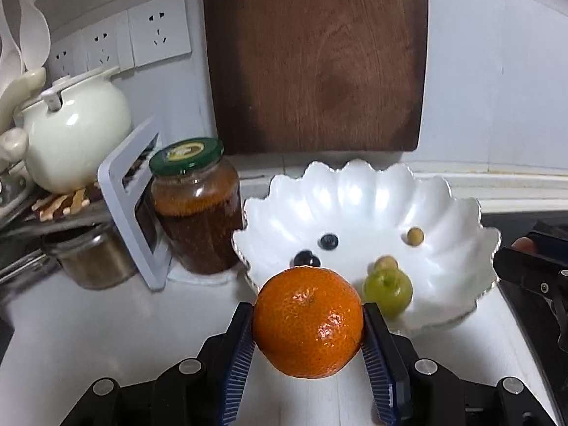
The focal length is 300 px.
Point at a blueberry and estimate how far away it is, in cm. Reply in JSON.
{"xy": [329, 242], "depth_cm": 36.0}
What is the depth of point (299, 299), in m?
0.10
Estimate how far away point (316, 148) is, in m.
0.39
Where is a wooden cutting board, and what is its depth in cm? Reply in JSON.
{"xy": [316, 23], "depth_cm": 28.8}
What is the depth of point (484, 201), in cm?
45.6
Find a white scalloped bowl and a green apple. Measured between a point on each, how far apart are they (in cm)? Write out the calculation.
White scalloped bowl: pixel (468, 238), depth ≈ 32.3 cm
Green apple: pixel (389, 290), depth ≈ 26.0 cm
Gap across the image ≈ 12.6 cm
Depth gap = 32.3 - 26.0 = 6.3 cm
Straight-line distance = √(gap across the image² + depth gap²) = √(12.6² + 6.3²) = 14.1 cm
